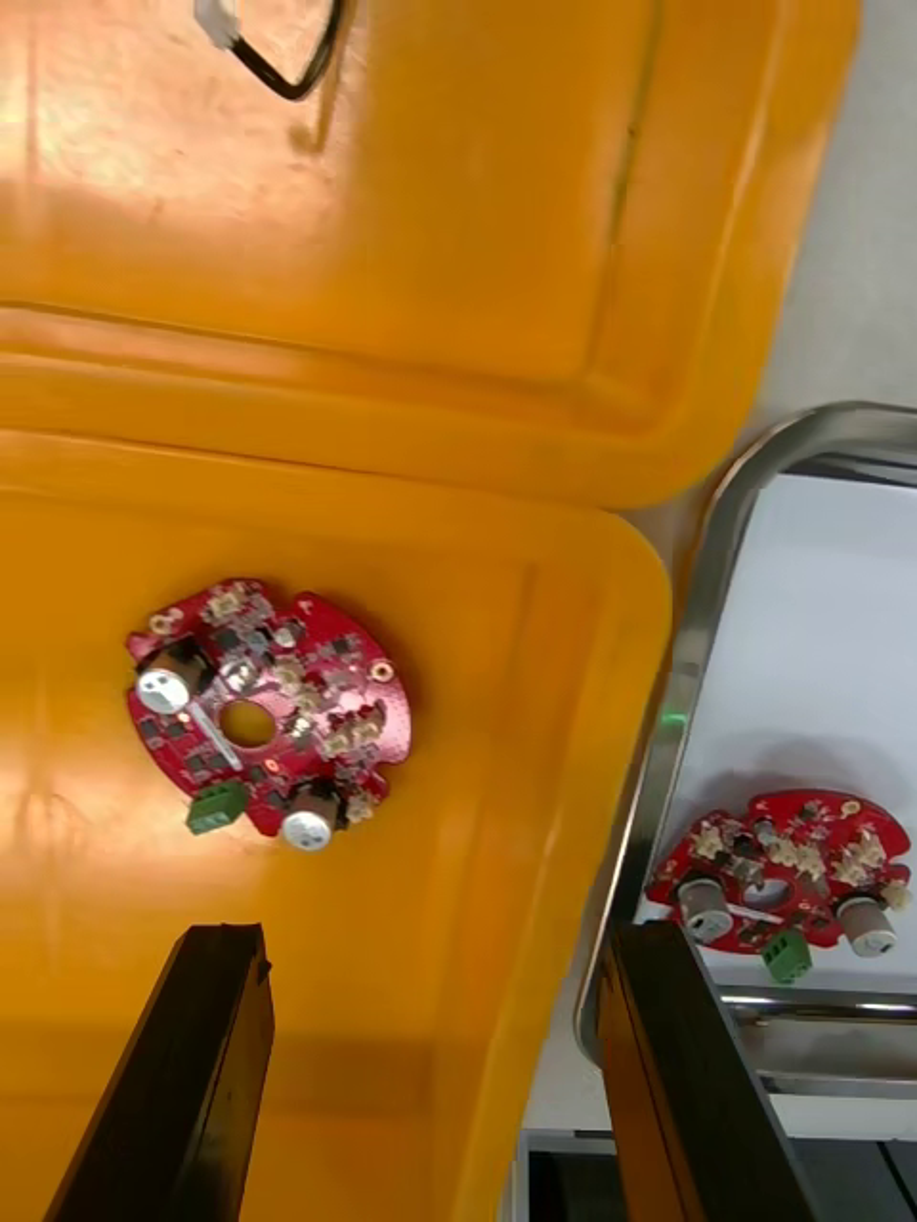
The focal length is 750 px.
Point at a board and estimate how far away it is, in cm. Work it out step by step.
Position in the image: (258, 711)
Opposite edges: (209, 587), (333, 834)
Span in pixels = √((333 - 209)² + (834 - 587)²) = 276 px
Physical span ≈ 8.6 cm
Distance from the camera = focal length × physical span / span in pixels = 750 × 8.6 / 276 = 23.4 cm
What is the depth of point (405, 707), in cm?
23.4
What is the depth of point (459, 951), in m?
0.277
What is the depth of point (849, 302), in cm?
21.5
